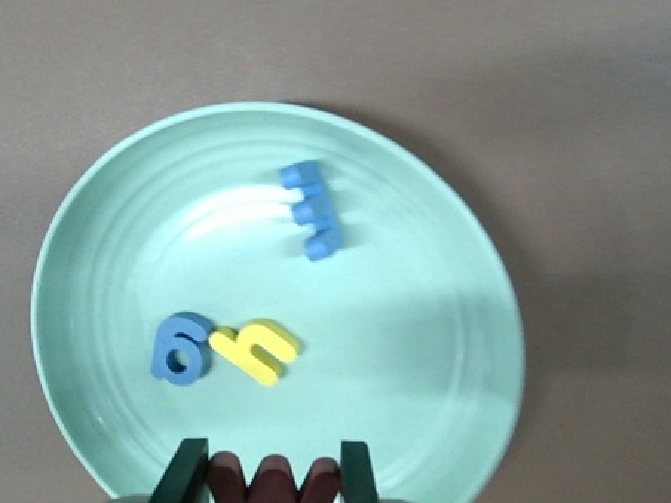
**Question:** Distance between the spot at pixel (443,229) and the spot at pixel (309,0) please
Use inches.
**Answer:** Somewhere around 3.9 inches.

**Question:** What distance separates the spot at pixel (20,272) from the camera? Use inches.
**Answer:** It's 10.3 inches away.

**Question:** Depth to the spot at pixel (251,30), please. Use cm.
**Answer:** Maybe 22.5 centimetres.

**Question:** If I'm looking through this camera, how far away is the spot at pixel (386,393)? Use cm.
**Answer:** About 24.3 centimetres from the camera.

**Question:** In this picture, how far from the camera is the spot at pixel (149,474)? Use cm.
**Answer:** The camera is 26.1 centimetres from the spot at pixel (149,474).

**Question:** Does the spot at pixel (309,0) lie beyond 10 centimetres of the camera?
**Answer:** yes

